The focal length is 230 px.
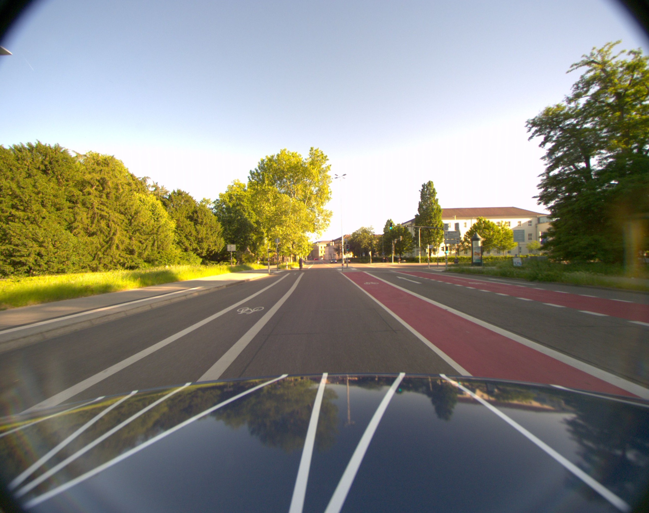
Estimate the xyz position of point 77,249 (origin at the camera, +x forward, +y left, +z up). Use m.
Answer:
(26.25, 28.61, 1.11)

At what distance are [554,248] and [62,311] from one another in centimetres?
3068

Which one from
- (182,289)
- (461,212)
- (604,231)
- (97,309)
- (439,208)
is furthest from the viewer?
(461,212)

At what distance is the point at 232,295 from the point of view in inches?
429

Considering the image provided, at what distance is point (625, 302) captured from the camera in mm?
8014

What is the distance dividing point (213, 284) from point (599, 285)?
21.2 metres

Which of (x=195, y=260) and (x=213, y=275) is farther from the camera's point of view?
(x=195, y=260)

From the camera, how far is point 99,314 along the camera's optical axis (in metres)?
7.00

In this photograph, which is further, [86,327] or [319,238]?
[319,238]

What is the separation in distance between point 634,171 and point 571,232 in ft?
17.9

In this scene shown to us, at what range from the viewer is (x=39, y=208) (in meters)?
24.3

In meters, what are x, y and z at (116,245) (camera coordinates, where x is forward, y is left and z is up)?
(29.04, 26.61, 1.70)

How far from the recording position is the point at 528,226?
69996mm

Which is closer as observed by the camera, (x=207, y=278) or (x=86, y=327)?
(x=86, y=327)

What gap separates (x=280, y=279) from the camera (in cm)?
1829

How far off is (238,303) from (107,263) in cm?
3179

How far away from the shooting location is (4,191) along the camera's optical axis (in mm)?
22851

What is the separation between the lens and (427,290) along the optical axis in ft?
34.1

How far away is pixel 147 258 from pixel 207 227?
47.7ft

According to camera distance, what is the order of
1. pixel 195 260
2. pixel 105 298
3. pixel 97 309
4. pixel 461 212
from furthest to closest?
pixel 461 212
pixel 195 260
pixel 105 298
pixel 97 309

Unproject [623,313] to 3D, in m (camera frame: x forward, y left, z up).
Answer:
(6.40, -8.36, -1.53)

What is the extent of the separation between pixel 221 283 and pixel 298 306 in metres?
10.2

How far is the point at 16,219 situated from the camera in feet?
73.9
